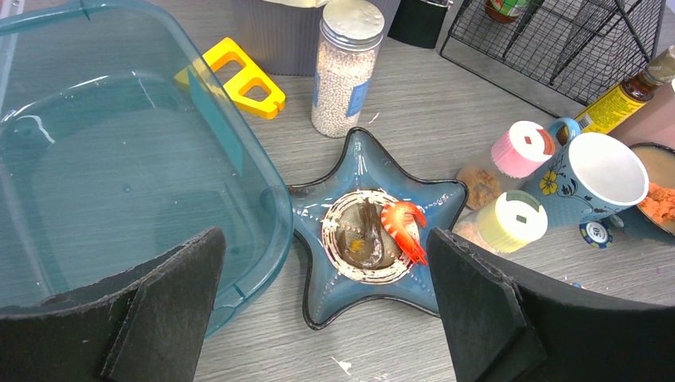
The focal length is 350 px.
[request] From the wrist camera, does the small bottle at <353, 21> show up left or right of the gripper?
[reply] right
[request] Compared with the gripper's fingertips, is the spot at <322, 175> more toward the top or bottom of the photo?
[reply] top
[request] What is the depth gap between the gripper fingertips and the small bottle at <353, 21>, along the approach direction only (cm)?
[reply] 22.8
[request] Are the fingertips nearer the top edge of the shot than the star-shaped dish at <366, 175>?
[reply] no
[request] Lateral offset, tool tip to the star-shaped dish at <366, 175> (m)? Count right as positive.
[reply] +0.036
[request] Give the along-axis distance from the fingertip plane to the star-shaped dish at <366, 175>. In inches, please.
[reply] 7.1
